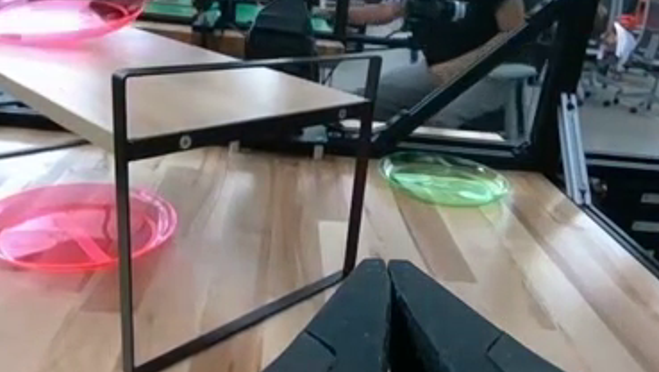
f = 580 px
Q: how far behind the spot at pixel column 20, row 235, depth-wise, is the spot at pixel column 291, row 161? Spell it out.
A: Two hundred forty-seven millimetres
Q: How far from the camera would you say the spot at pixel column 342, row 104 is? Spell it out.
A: Three hundred seventy-three millimetres
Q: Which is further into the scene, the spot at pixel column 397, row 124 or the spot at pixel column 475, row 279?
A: The spot at pixel column 397, row 124
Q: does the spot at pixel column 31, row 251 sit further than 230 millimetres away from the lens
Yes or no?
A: Yes
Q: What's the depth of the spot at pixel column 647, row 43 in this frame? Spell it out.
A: Four thousand five hundred thirty-nine millimetres
